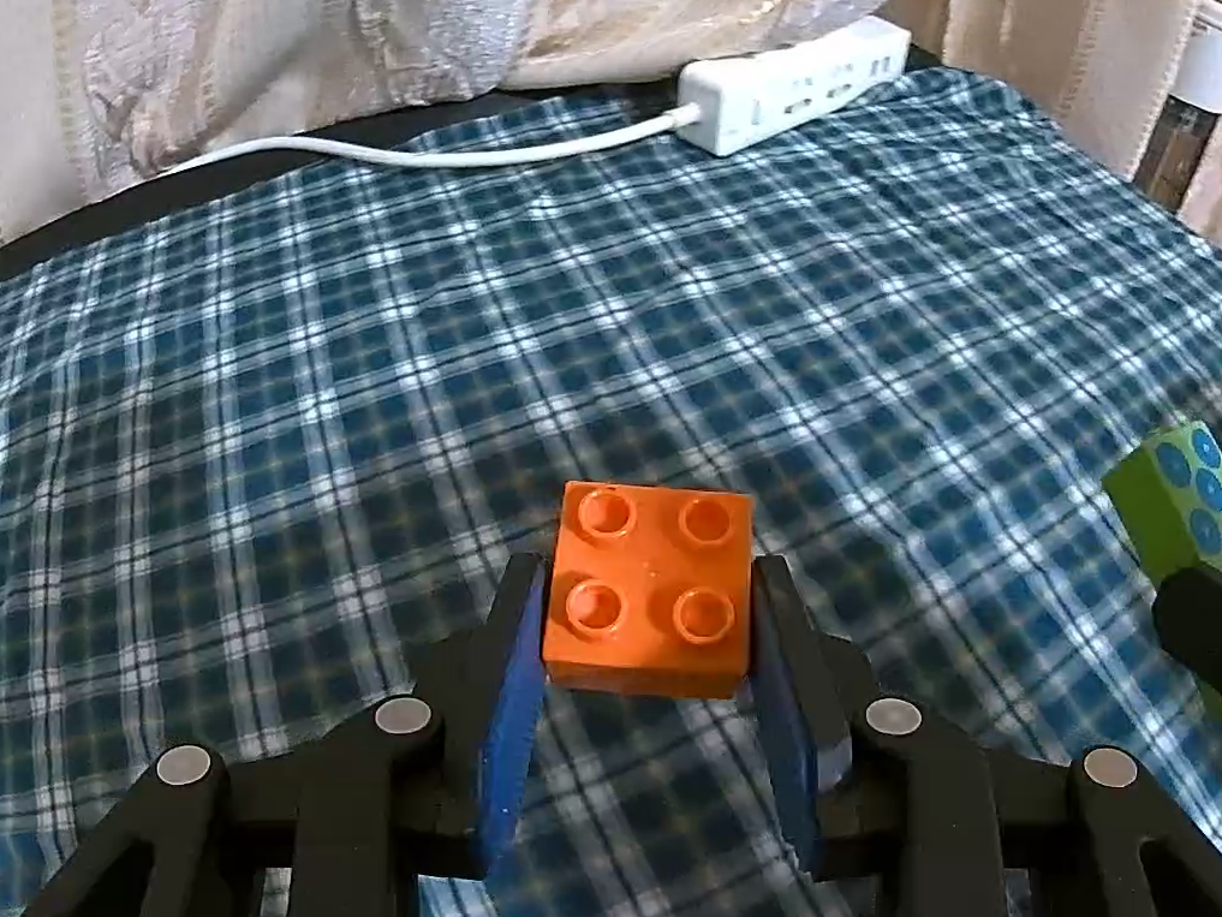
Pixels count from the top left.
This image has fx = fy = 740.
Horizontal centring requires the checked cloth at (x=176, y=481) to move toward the right.
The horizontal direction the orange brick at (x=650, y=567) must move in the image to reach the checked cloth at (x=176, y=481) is left.
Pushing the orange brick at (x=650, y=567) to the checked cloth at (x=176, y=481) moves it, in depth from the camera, farther
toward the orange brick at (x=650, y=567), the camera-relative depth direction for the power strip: closer
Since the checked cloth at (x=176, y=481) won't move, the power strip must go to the left in the image to meet it.
